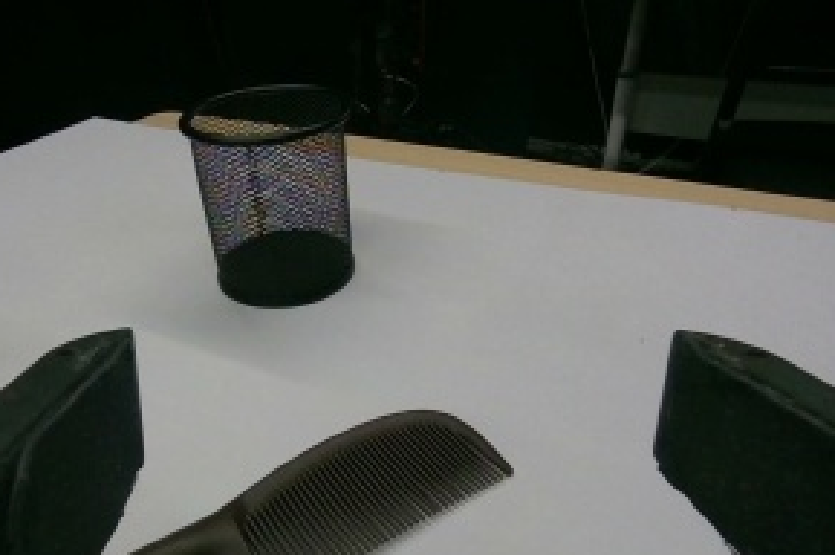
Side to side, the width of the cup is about 74 mm.
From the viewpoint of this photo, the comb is 242 mm away.
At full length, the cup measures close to 127 mm.
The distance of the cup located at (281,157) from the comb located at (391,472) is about 157 mm.
